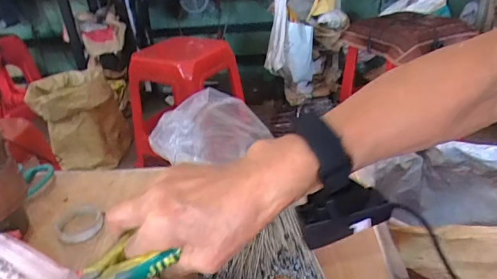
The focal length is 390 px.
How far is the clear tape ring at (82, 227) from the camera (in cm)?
40.7
